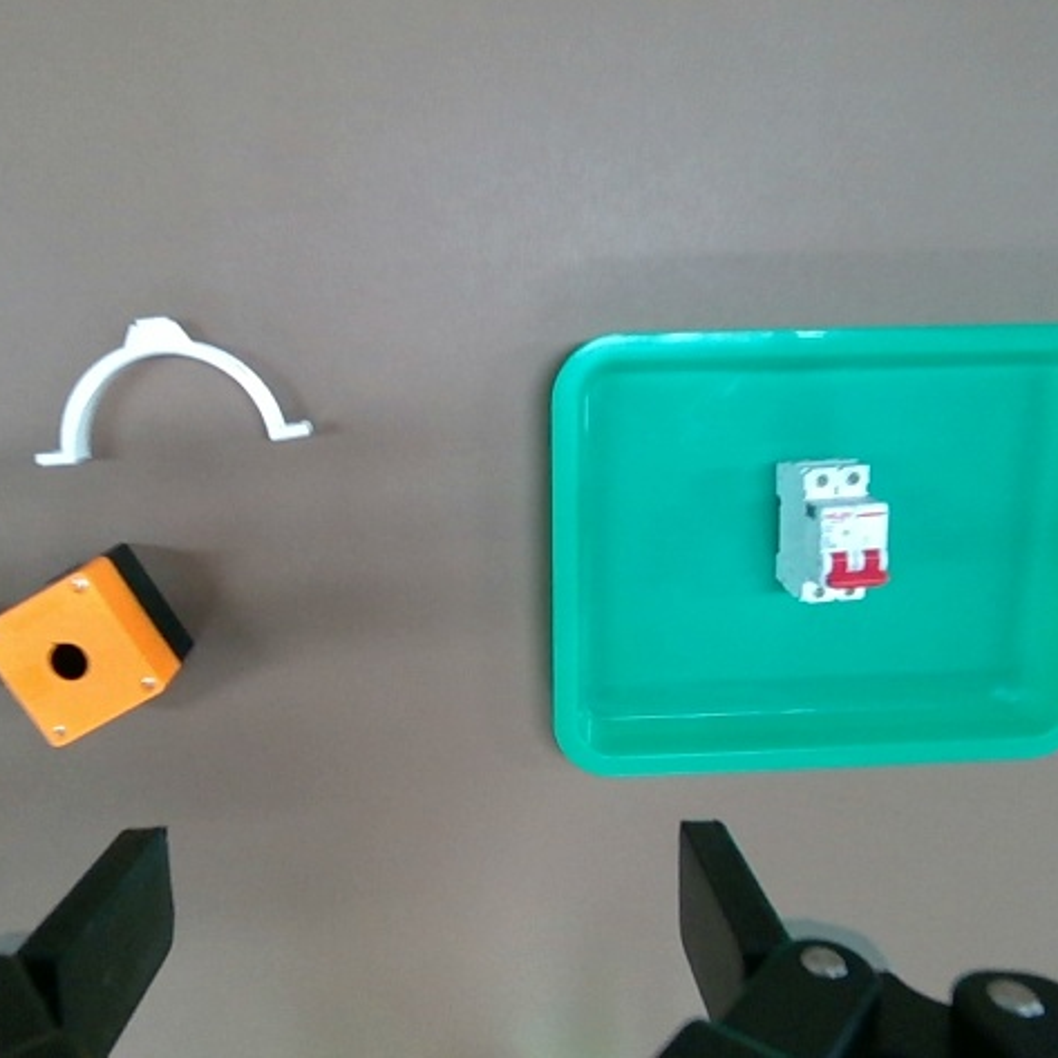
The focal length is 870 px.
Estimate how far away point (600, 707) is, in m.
0.538
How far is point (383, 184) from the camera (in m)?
0.468
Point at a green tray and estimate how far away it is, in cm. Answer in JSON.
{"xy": [656, 658], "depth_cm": 53.7}
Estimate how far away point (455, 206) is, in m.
0.472
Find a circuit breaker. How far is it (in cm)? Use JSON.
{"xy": [830, 531], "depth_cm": 45.3}
